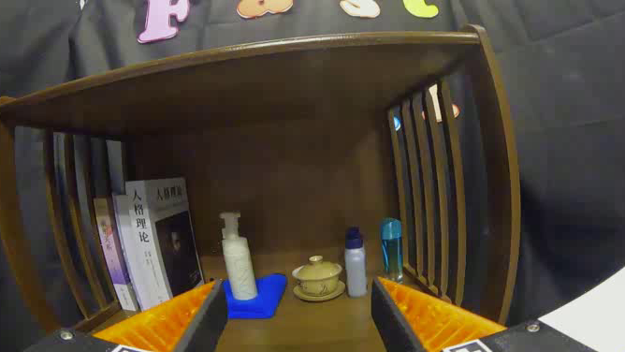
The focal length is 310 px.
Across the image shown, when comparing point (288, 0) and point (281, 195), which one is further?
point (288, 0)

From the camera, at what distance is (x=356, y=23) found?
1.171 metres

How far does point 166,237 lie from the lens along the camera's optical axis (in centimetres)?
43.4

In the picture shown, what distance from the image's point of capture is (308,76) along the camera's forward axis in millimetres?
302

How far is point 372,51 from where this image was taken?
24.4 cm

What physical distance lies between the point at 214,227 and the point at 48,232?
631mm

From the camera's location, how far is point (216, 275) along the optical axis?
57.1cm

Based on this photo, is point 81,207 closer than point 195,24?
Yes

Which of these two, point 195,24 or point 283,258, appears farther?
point 195,24

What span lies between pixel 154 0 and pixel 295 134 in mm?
1115

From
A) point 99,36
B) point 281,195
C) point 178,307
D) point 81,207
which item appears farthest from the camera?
point 99,36

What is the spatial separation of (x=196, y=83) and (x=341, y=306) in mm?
419

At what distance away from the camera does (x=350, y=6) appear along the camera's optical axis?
1182 millimetres

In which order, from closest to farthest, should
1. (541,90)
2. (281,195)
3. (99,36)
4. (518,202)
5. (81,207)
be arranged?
(518,202) < (81,207) < (281,195) < (541,90) < (99,36)

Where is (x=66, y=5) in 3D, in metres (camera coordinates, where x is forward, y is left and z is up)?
(0.805, 1.082, 0.847)

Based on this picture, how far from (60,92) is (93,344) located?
0.293 metres

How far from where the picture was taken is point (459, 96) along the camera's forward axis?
98.7 cm

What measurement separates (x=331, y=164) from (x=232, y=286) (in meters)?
0.305

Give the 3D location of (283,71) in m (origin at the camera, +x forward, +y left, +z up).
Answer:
(0.277, 0.027, 0.114)

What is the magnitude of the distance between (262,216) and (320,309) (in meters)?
0.226

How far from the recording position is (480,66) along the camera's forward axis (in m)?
0.238

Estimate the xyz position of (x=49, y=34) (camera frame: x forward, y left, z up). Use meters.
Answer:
(0.732, 1.033, 0.619)

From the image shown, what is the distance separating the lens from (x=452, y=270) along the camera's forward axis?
35.9 cm
